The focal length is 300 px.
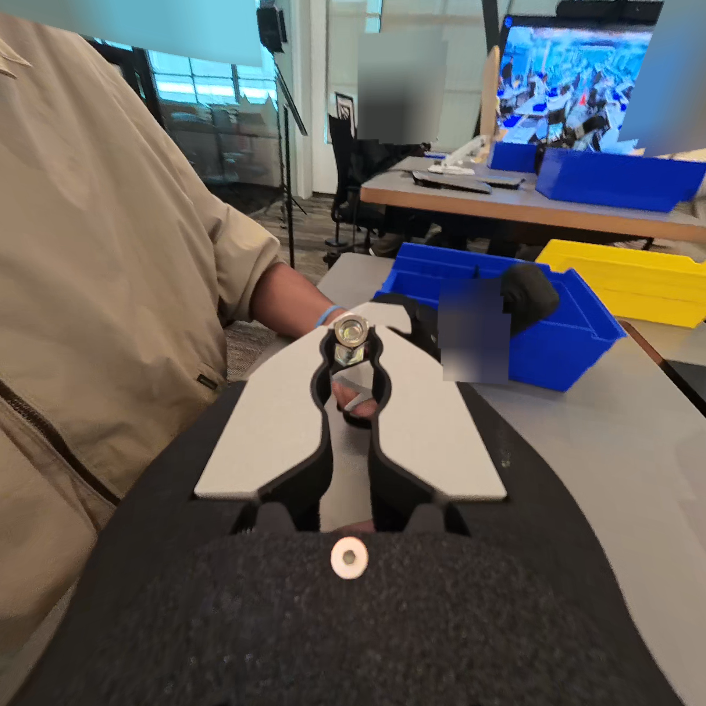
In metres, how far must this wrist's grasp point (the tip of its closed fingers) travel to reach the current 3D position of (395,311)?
0.093

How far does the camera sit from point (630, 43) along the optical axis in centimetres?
253.8

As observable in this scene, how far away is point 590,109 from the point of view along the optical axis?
2819mm

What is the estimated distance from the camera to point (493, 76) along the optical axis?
2.881 ft

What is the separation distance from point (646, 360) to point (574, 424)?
24.2 cm

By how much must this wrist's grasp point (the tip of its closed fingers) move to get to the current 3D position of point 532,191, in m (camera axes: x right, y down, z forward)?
(0.513, -0.452, 0.702)

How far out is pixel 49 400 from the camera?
0.762 ft

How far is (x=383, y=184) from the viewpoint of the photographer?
773mm

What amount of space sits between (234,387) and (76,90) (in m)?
0.346

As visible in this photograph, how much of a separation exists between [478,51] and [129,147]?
516.9 cm

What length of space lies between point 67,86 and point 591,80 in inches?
162.62

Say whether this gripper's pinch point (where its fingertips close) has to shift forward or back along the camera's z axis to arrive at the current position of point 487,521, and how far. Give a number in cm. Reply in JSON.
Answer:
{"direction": "back", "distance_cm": 8.5}

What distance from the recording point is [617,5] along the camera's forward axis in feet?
7.825

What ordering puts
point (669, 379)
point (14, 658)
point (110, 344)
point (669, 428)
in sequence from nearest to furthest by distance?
point (14, 658), point (110, 344), point (669, 428), point (669, 379)

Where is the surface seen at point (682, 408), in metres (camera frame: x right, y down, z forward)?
(0.429, 0.072, 0.386)

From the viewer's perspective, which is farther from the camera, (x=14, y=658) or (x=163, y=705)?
(x=14, y=658)

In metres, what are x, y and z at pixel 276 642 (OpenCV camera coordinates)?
(-0.010, 0.040, 0.041)

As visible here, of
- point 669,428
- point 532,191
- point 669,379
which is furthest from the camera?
point 532,191

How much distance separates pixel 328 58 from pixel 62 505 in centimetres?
562.4

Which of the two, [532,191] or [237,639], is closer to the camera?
[237,639]

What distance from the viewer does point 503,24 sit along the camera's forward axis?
2.642m

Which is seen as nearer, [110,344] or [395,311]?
[395,311]

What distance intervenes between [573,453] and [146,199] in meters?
0.520

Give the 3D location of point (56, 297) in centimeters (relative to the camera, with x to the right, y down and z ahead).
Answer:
(-23.3, -4.4, 23.3)

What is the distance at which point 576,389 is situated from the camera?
0.402 metres

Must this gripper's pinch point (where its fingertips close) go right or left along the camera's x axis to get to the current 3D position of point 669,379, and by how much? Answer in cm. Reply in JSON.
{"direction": "right", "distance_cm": 45.9}

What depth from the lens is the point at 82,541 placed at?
9.46 inches
